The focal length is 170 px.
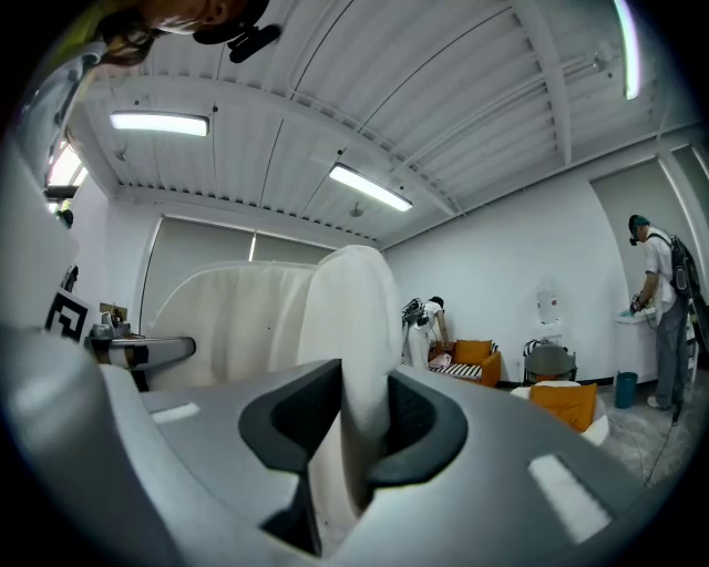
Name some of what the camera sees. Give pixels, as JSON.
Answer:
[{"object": "person", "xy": [665, 315]}]

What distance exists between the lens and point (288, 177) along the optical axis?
199.4cm

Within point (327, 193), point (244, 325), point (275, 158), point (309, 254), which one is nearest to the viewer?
point (244, 325)

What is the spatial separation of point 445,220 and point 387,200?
133.0 cm

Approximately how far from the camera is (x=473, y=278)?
89.90 inches

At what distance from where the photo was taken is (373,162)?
5.923ft

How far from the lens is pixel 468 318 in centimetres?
228.1

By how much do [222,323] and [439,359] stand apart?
2578 millimetres

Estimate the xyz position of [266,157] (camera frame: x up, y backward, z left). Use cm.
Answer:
(146.8, -161.6, 109.1)

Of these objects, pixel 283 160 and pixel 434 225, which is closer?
pixel 283 160

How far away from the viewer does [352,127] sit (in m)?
1.353

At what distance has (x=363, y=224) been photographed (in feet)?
10.789

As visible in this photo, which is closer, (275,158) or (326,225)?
(275,158)

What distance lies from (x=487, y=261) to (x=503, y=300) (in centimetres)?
61.3

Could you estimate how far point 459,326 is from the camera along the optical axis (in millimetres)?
2381

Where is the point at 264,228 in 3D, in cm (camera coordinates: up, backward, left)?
(89.8, -269.5, 164.7)

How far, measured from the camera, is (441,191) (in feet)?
7.294

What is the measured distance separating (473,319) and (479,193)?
1964 mm
